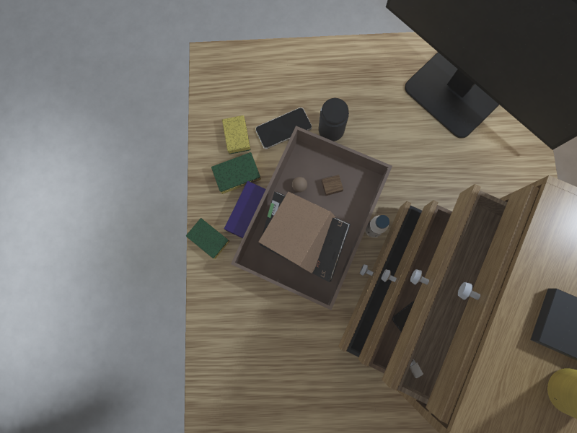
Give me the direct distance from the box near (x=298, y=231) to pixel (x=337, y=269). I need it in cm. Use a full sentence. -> Pixel (x=337, y=269) lies at a distance from the box near (x=298, y=231) of about 19.5 centimetres.
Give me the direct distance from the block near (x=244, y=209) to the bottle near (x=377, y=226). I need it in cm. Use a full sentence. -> The bottle near (x=377, y=226) lies at a distance from the block near (x=244, y=209) of about 33.2 centimetres.
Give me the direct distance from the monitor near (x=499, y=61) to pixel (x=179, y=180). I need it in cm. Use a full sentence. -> Pixel (x=179, y=180) lies at a distance from the monitor near (x=499, y=61) of about 136.7 centimetres.
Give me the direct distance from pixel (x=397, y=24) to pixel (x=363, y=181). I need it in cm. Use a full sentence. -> Pixel (x=363, y=181) lies at a distance from pixel (x=397, y=24) of about 126.3 centimetres.
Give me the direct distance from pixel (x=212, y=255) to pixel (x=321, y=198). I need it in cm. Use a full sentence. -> Pixel (x=321, y=198) lies at a distance from pixel (x=212, y=255) of about 31.4 centimetres.
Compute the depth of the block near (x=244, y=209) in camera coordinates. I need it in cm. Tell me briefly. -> The depth at the block near (x=244, y=209) is 104.0 centimetres.
